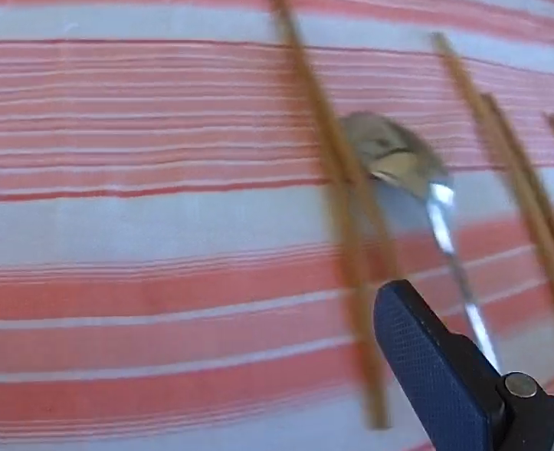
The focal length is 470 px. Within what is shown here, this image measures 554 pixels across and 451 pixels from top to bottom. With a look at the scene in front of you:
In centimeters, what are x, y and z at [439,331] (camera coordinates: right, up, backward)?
(3.5, -2.3, -9.4)

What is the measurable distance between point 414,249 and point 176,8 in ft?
0.522

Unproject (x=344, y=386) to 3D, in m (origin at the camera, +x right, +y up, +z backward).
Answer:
(0.024, -0.053, -0.150)

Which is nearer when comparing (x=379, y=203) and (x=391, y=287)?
(x=391, y=287)

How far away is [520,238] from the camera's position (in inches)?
8.24

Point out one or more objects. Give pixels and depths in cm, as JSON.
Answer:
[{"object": "spoon", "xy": [417, 179], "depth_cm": 19.0}]

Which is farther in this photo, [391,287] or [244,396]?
[244,396]

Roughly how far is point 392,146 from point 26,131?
0.494 ft

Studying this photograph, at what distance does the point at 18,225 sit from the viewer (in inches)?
5.45

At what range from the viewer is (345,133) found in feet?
0.659

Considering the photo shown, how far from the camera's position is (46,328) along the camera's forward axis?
0.418 ft

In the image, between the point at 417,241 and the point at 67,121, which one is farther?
the point at 417,241

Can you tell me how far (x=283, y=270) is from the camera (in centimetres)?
16.4

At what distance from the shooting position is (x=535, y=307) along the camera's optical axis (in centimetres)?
19.2

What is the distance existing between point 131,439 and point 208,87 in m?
0.141

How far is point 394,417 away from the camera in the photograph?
14.9cm

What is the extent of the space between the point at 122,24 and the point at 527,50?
0.301 m

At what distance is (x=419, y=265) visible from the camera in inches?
7.19
